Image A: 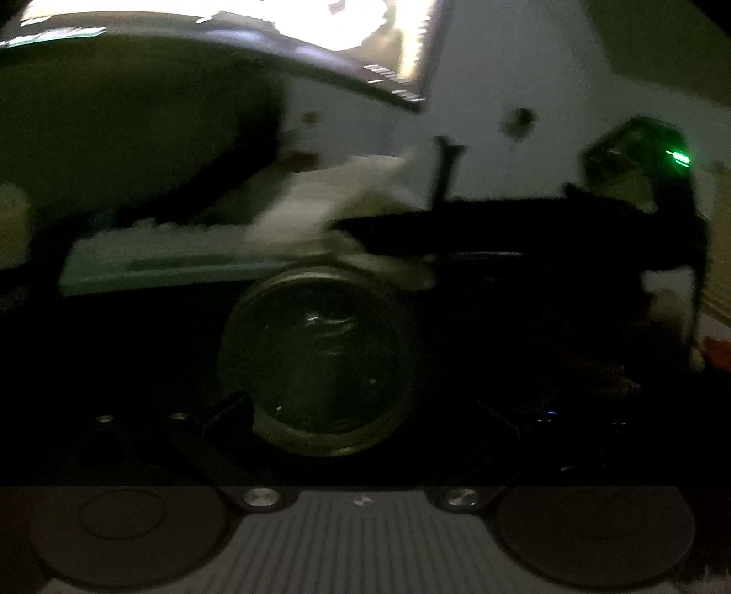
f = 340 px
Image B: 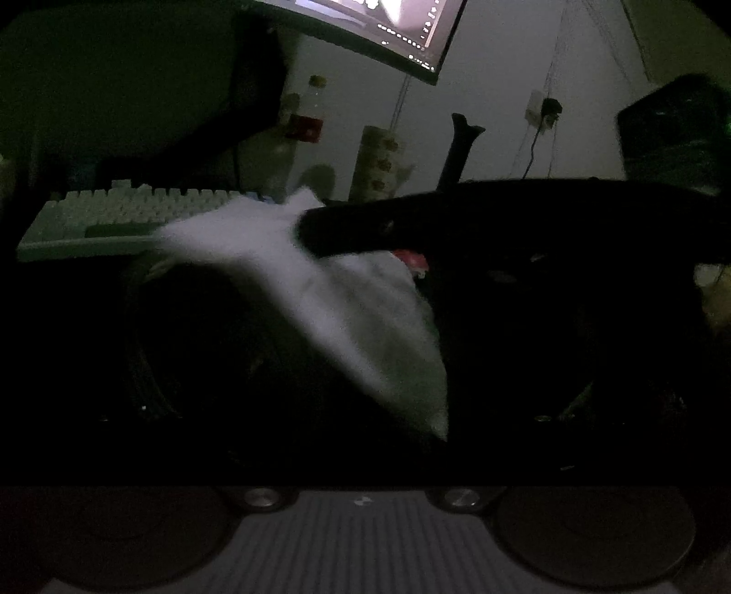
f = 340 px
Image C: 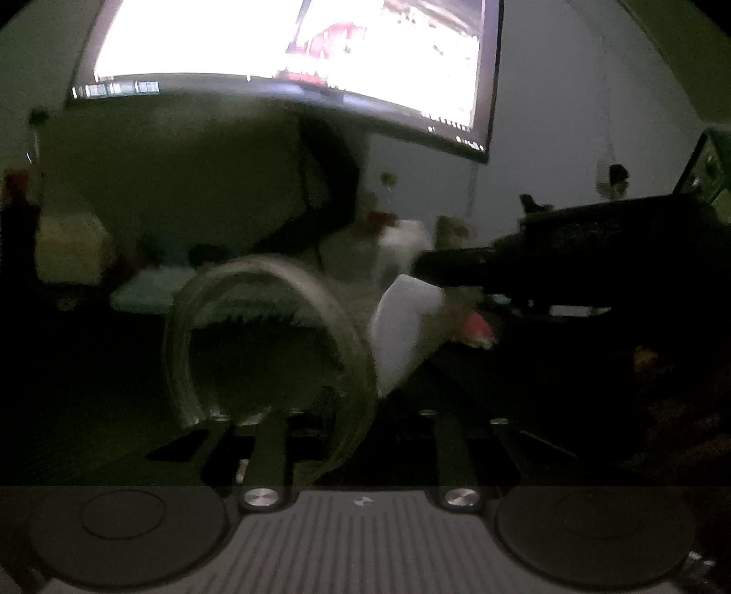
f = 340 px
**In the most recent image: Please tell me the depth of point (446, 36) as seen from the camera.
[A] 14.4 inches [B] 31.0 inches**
[A]

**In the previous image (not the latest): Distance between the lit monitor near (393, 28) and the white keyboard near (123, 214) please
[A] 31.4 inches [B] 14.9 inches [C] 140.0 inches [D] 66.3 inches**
[B]

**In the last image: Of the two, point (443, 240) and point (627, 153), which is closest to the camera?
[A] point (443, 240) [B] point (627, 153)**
[A]

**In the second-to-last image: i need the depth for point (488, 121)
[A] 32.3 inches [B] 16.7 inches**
[A]

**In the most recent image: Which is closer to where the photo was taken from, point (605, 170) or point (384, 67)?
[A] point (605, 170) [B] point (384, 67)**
[B]

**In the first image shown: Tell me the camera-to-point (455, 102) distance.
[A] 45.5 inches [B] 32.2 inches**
[B]

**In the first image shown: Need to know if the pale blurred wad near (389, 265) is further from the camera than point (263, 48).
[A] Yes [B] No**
[B]

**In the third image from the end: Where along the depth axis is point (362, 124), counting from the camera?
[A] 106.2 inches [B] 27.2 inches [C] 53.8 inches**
[B]

